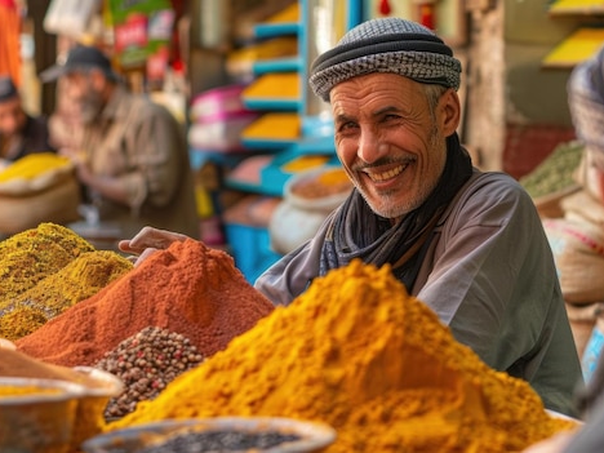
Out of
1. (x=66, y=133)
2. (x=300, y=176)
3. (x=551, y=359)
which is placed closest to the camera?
(x=551, y=359)

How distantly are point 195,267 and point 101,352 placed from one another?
20 centimetres

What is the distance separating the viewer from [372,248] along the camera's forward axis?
2205 mm

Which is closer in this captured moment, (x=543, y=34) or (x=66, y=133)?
(x=543, y=34)

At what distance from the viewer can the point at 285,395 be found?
1.33m

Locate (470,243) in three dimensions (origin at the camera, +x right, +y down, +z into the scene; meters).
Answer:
(0.27, 0.03, 1.99)

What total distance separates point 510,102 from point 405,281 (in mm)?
2331

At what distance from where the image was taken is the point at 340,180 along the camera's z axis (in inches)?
199

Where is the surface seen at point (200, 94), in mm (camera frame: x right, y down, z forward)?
(-598, -776, 7314)

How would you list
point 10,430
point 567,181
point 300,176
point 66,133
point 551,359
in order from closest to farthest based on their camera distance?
point 10,430
point 551,359
point 567,181
point 300,176
point 66,133

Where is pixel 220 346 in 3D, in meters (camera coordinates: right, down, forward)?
(-0.12, 0.17, 1.76)

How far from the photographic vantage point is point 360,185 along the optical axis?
2250 mm

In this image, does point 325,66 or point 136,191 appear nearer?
point 325,66

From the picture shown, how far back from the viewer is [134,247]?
7.44 feet

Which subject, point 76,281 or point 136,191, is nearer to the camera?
point 76,281

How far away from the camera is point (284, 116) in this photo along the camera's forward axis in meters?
6.64

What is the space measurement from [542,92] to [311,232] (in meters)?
1.11

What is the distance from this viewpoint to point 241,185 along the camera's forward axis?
6.88 metres

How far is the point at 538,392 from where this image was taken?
2.04 m

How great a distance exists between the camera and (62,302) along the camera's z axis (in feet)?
7.13

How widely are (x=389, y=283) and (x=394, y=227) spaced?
76cm

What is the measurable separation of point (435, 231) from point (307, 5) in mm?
4023

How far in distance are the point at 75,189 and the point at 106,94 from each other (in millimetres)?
563
